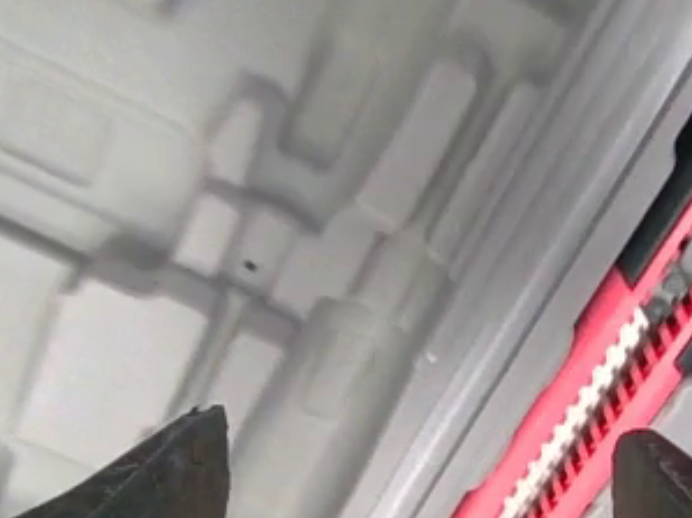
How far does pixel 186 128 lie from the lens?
0.188m

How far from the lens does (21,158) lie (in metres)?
0.197

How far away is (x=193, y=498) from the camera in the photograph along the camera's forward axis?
0.422ft

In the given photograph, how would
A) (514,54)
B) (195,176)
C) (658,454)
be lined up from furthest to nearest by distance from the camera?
(195,176) > (514,54) > (658,454)

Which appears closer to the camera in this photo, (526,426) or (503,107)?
(503,107)

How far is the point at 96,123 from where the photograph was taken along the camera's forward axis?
0.627ft

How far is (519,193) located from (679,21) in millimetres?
38

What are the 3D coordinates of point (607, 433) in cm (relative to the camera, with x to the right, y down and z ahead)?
(5.2, 3.4, 19.1)

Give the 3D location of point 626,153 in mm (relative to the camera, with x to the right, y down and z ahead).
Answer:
(47, -18, 167)

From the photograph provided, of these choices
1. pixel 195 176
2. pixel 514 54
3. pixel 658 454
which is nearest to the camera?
pixel 658 454

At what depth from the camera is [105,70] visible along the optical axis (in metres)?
0.187

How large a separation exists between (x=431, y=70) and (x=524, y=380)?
0.198 ft

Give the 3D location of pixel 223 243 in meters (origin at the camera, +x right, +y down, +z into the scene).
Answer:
(-0.022, -0.003, 0.191)

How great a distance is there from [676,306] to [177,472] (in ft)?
0.337

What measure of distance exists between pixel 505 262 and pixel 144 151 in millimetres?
70

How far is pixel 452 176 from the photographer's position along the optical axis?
177mm

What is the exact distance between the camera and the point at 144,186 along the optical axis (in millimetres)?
193

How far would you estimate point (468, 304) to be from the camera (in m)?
0.183

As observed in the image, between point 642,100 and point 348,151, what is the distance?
0.172 feet

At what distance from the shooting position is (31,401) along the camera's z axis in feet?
0.682

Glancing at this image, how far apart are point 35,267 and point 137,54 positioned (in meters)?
0.047

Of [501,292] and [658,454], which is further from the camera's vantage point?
[501,292]
